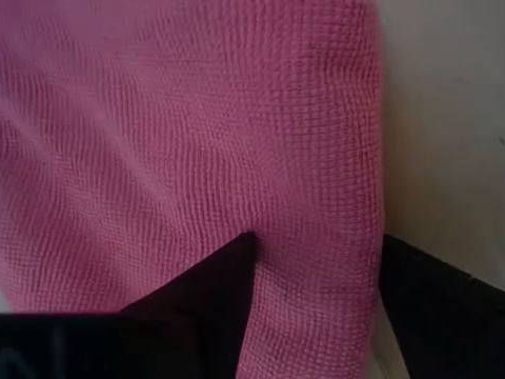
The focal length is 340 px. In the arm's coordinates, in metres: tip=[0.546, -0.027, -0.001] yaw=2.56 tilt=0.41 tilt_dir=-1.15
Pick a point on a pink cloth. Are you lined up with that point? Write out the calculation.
Pink cloth: at (180, 122)
Going straight down, the gripper lands at: (323, 252)
Offset right in the picture ≈ -0.049 m
Offset up in the picture ≈ 0.042 m
Picture right, in the arm's axes = (cos(yaw), sin(yaw)) = (cos(2.56), sin(2.56)) = (-0.836, 0.549)
Picture up, in the arm's axes = (-sin(yaw), cos(yaw)) = (-0.549, -0.836)
Move = offset right × picture right + offset up × picture up = -0.049 × (-0.836, 0.549) + 0.042 × (-0.549, -0.836) = (0.018, -0.062) m
Target = tip + move = (0.546, -0.027) + (0.018, -0.062) = (0.564, -0.089) m
Length of the move = √(0.018² + (-0.062)²) = 0.065 m
Lined up (within 0.02 m)? 0.065 ≥ 0.02, so no
